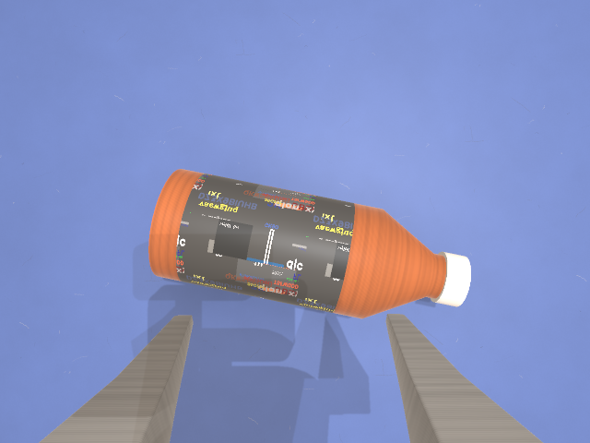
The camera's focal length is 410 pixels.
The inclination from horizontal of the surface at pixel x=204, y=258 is 27 deg.
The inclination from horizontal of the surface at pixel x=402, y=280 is 32 deg.
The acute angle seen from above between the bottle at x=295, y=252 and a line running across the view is 11 deg.
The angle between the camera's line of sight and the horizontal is 87 deg.
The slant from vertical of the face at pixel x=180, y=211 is 77 deg.
